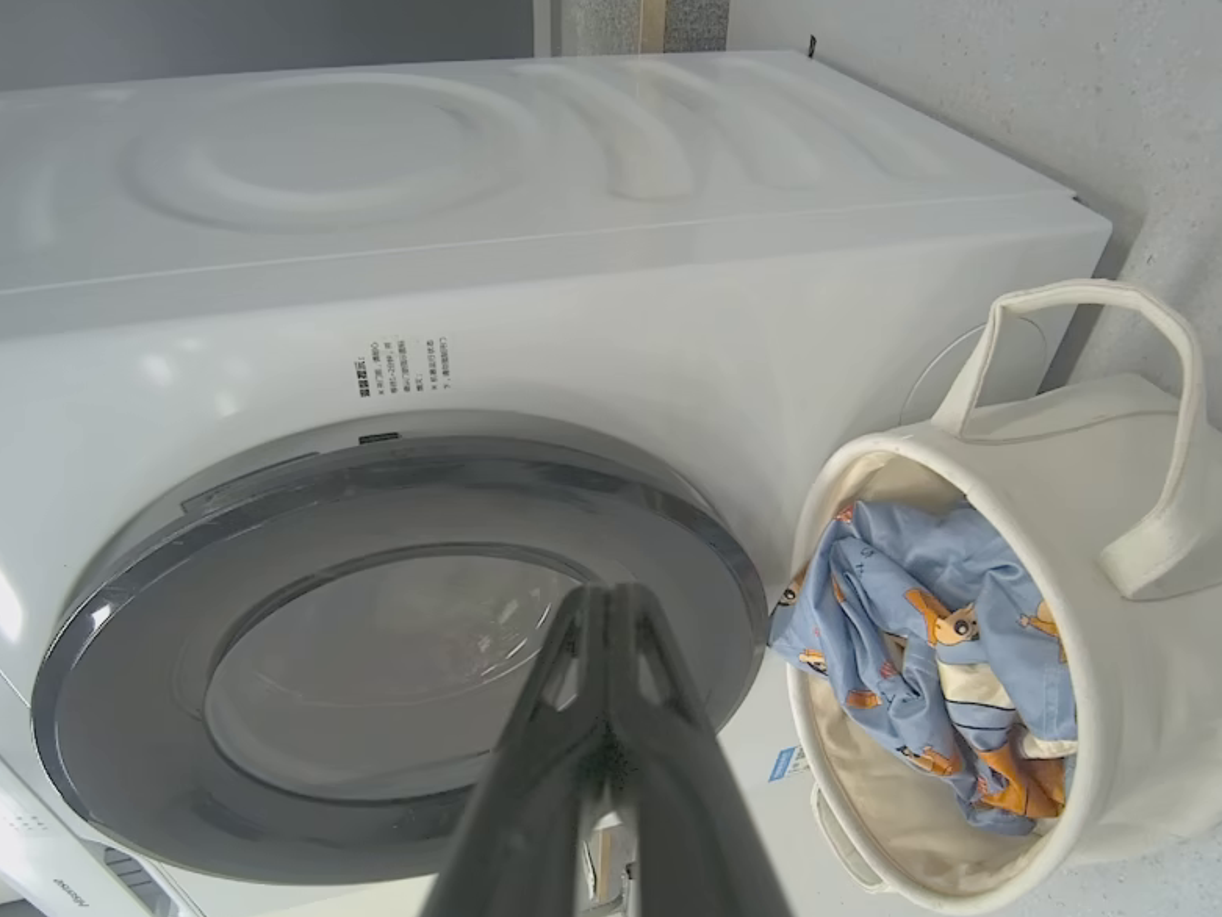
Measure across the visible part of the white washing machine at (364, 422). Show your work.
Actual size ≈ 65.5 cm
Opposite edges: (340, 70), (397, 877)
Size in pixels = √((397 - 340)² + (877 - 70)²) = 809 px
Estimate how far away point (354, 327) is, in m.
0.384
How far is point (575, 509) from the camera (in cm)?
44.4
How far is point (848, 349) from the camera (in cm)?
45.9
